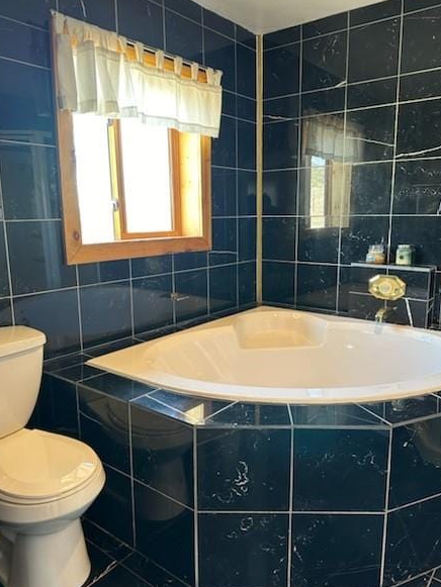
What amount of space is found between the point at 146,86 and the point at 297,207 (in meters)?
1.27

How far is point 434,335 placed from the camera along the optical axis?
2.36 m

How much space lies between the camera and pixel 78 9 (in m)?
1.98

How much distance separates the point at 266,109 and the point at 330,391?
2086 millimetres

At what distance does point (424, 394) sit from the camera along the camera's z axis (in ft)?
5.40

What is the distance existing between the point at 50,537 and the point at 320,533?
36.4 inches

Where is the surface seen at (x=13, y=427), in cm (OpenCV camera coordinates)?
(-79, 51, 175)

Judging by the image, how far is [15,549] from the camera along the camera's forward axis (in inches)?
62.9

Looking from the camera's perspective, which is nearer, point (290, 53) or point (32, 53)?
point (32, 53)

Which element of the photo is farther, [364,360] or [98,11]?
[364,360]

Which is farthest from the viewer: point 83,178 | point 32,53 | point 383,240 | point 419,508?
point 383,240

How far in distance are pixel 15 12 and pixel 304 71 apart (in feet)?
5.61

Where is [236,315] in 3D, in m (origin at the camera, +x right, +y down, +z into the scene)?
(0.10, 0.14, 2.83)

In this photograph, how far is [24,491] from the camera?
4.65ft

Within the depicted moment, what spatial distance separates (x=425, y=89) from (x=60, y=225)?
203cm

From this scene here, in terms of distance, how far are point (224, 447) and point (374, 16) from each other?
2.46m

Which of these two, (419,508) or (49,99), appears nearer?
(419,508)

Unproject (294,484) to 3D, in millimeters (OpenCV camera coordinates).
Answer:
(246, 632, 1495)

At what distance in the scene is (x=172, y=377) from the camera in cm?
184

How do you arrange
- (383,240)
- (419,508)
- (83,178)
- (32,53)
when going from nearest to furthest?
1. (419,508)
2. (32,53)
3. (83,178)
4. (383,240)

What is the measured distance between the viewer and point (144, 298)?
2.43 meters

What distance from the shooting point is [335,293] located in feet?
9.56

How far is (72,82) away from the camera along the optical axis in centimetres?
191
